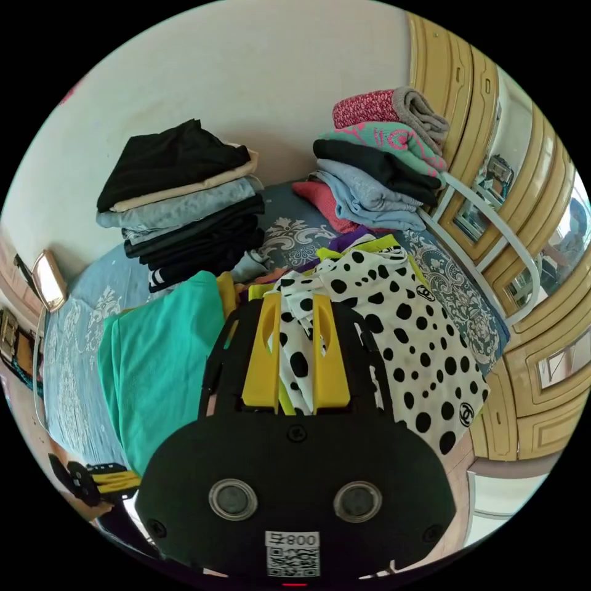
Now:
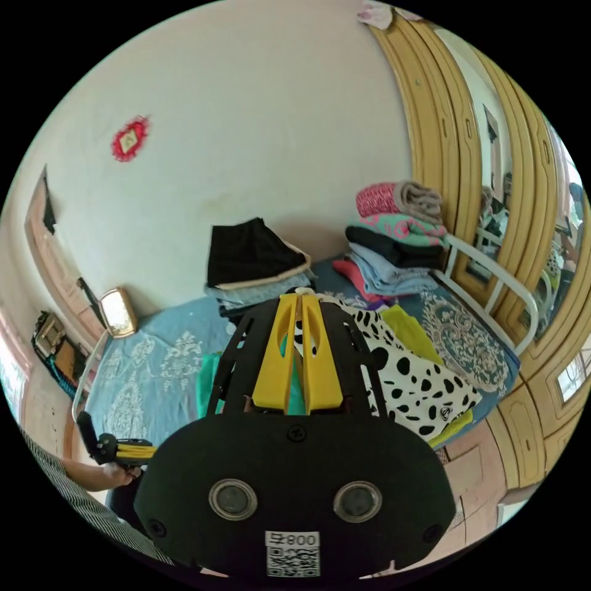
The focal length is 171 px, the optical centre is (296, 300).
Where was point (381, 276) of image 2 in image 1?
[361, 199]
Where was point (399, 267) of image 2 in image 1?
[388, 188]
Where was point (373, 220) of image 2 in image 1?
[357, 128]
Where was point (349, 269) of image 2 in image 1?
[315, 192]
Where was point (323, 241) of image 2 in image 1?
[283, 158]
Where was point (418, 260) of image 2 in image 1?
[413, 186]
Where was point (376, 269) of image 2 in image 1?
[354, 190]
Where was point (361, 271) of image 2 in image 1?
[332, 190]
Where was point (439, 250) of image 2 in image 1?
[435, 184]
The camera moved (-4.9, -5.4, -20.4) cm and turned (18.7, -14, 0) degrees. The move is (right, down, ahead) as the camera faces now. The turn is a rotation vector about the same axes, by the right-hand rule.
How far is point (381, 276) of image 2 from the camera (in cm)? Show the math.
Same point in image 1: (361, 199)
Lens distortion: too large to triangulate
Depth by eye ≈ 64.4 cm
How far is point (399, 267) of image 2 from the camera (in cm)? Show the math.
Same point in image 1: (388, 188)
Lens distortion: too large to triangulate
Depth by eye ≈ 57.8 cm
